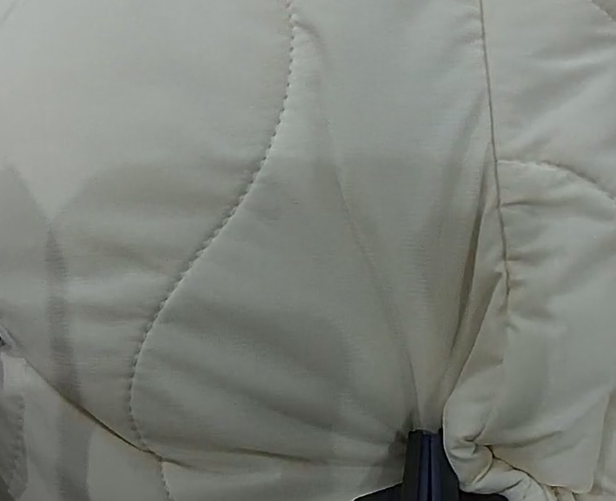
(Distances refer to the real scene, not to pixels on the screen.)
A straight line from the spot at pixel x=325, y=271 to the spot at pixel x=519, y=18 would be 5.6 cm long.
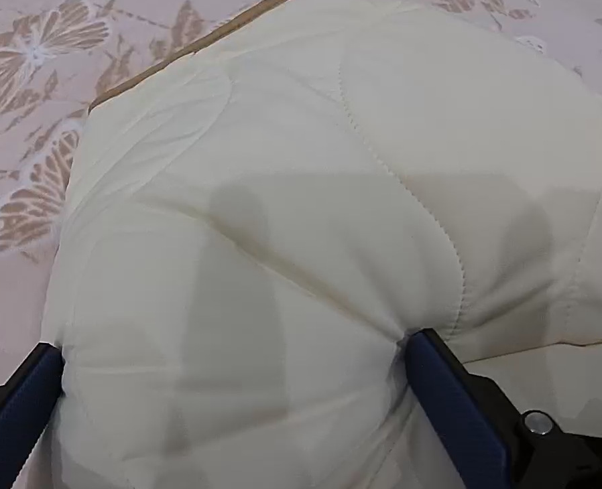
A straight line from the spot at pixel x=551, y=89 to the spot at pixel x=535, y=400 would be 10.0 cm long.
